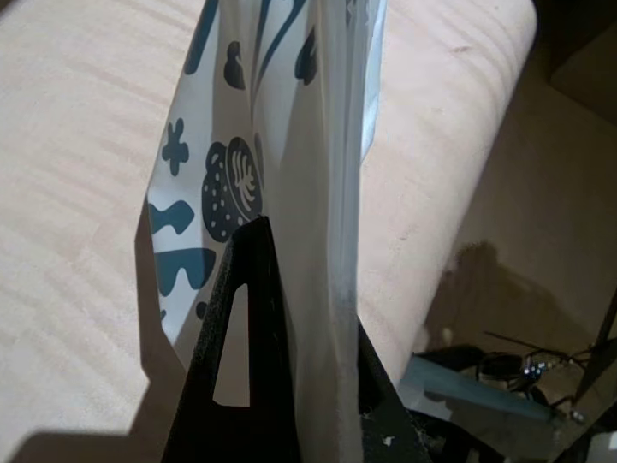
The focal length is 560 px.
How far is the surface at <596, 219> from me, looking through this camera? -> 136.4 cm
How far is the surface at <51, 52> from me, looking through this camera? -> 20.7 cm
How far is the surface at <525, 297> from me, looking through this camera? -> 120.8 cm
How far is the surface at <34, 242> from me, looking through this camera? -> 17.7 cm
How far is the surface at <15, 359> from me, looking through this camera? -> 16.1 cm
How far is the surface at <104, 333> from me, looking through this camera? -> 17.5 cm
